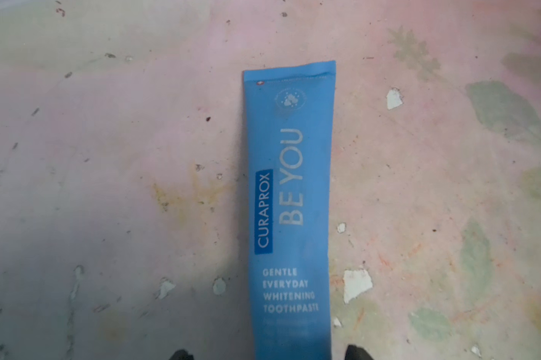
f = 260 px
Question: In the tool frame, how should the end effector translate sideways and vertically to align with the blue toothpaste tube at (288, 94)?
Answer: 0.008m right and 0.078m up.

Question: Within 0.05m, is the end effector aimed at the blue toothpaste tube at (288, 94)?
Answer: No.

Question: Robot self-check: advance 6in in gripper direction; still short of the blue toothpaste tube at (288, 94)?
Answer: No.

